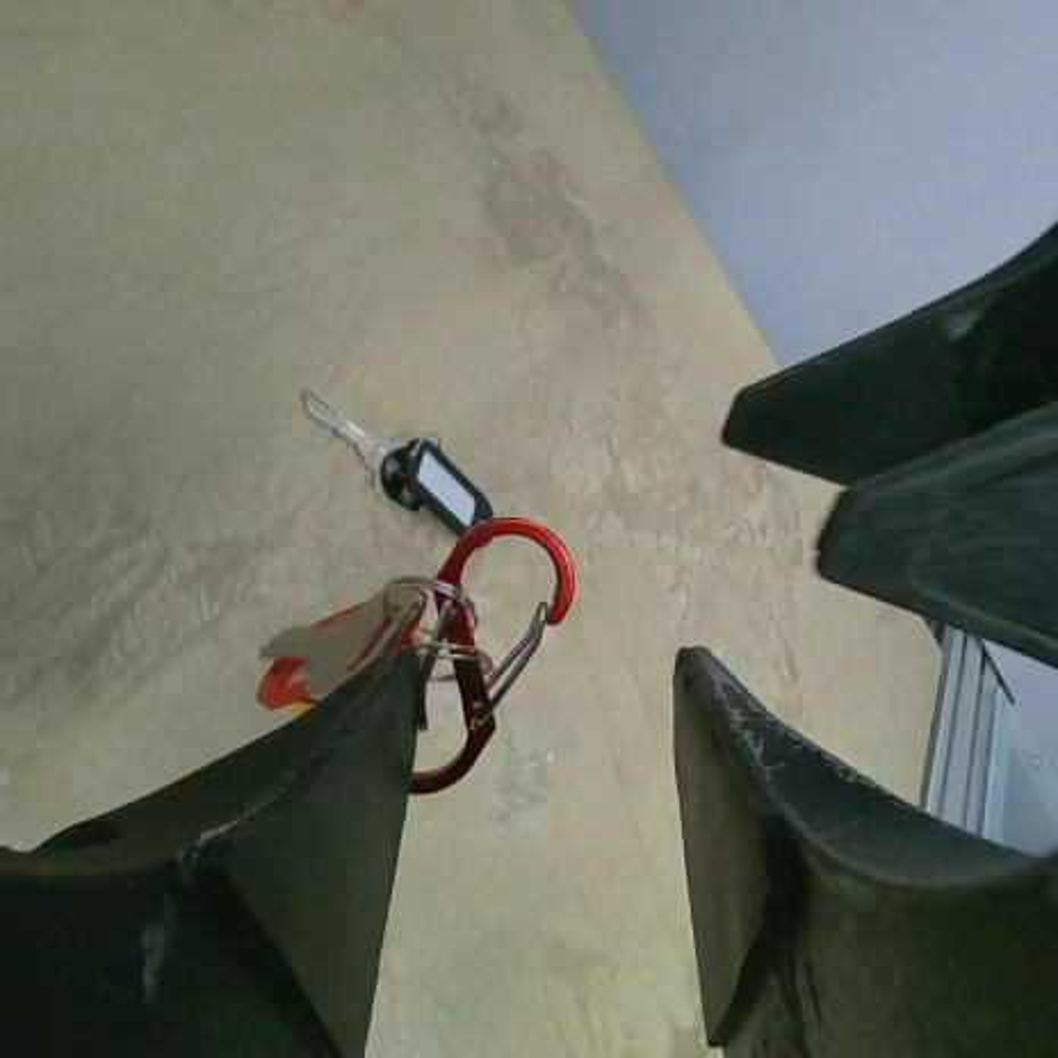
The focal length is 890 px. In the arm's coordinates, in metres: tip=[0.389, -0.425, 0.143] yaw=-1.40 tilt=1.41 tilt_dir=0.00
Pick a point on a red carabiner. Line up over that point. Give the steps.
Red carabiner: at (470, 671)
Going straight down, the gripper lands at: (546, 667)
Offset right in the image ~ -0.010 m
Offset up in the image ~ -0.001 m
Image right, in the arm's axes = (cos(yaw), sin(yaw)) = (cos(-1.40), sin(-1.40)) = (0.170, -0.985)
Image up, in the arm's axes = (-sin(yaw), cos(yaw)) = (0.985, 0.170)
Move = offset right * image right + offset up * image up = -0.010 * (0.170, -0.985) + (-0.001) * (0.985, 0.170) = (-0.003, 0.010) m
New position = tip + move = (0.389, -0.425) + (-0.003, 0.010) = (0.386, -0.415) m
Distance to move = sqrt((-0.003)**2 + 0.010**2) = 0.010 m
Already lined up (within 0.02 m)? 0.010 < 0.02, so yes
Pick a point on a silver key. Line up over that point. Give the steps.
Silver key: at (372, 452)
Going straight down, the gripper lands at: (546, 667)
Offset right in the image ~ 0.031 m (measured parallel to the ground, though from here the point appears left of the landing spot)
Offset up in the image ~ 0.113 m
Image right, in the arm's axes = (cos(yaw), sin(yaw)) = (cos(-1.40), sin(-1.40)) = (0.170, -0.985)
Image up, in the arm's axes = (-sin(yaw), cos(yaw)) = (0.985, 0.170)
Move = offset right * image right + offset up * image up = 0.031 * (0.170, -0.985) + 0.113 * (0.985, 0.170) = (0.117, -0.011) m
New position = tip + move = (0.389, -0.425) + (0.117, -0.011) = (0.506, -0.436) m
Distance to move = sqrt(0.117**2 + (-0.011)**2) = 0.118 m
Already lined up (within 0.02 m)? 0.118 >= 0.02, so no
